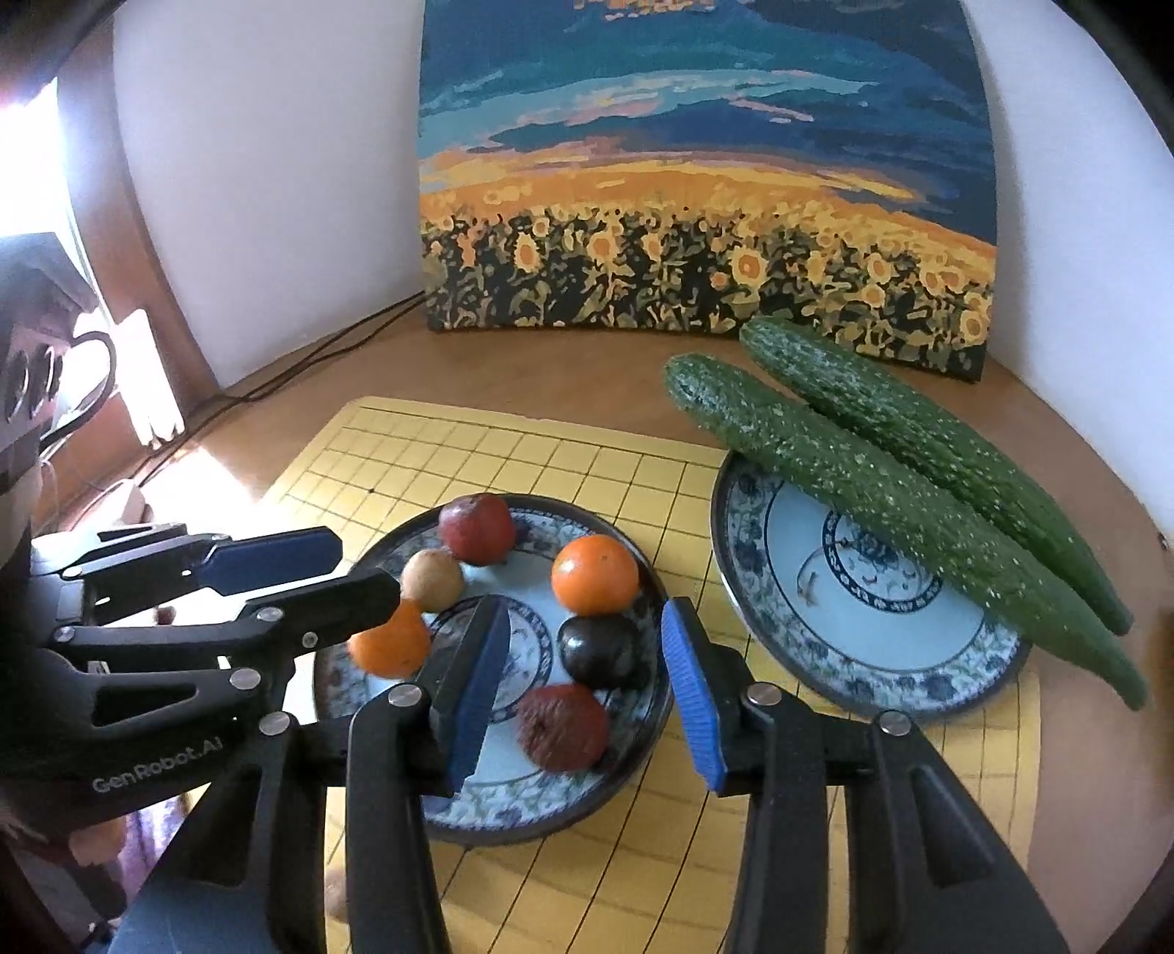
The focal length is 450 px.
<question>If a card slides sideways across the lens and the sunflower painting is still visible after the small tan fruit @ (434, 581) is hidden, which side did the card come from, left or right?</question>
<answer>left</answer>
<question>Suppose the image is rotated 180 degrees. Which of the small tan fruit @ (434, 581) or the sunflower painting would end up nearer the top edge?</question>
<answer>the small tan fruit</answer>
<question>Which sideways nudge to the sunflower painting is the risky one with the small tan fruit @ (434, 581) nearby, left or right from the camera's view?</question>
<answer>left</answer>
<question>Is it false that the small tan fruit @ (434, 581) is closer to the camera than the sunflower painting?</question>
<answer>no</answer>
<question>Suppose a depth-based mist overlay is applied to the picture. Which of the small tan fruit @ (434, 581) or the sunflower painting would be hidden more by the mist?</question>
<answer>the sunflower painting</answer>
